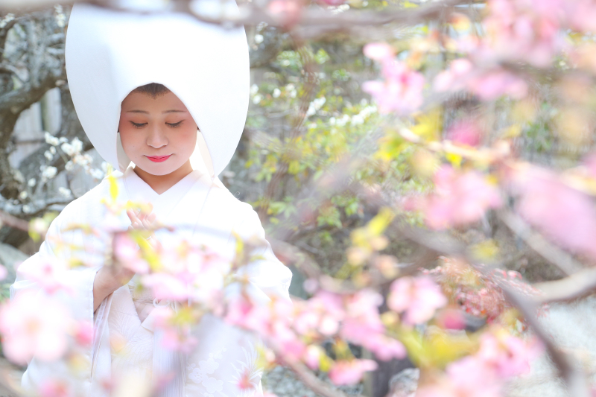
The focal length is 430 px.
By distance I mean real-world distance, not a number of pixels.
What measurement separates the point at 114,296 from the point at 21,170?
2.35 metres

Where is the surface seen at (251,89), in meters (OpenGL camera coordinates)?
(-0.35, 0.83, -3.26)

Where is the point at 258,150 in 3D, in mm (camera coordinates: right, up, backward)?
(-277, 338, -3045)

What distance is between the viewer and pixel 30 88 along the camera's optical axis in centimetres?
244

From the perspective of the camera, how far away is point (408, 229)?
47 cm

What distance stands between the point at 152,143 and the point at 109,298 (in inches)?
15.3

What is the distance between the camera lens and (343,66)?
3.37m

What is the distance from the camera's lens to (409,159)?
7.07 feet

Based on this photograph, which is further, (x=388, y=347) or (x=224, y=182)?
(x=224, y=182)

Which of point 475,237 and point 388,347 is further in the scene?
point 475,237

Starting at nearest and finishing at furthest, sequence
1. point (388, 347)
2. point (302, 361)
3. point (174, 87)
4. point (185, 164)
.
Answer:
point (174, 87)
point (185, 164)
point (302, 361)
point (388, 347)

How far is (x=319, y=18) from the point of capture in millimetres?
355

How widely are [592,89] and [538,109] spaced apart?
122 cm

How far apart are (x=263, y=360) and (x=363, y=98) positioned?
11.1ft

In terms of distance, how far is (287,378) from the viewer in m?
3.22

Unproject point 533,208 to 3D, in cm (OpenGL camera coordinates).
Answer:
(53, -2, -97)

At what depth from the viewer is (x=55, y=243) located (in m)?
1.08

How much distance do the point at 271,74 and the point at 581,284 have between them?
4.49m

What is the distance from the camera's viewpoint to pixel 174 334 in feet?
3.03

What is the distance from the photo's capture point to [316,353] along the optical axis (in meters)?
1.70

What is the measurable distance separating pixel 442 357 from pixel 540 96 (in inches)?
72.4

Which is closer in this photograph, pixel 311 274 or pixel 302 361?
pixel 311 274

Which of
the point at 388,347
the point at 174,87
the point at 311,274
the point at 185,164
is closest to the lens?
the point at 311,274
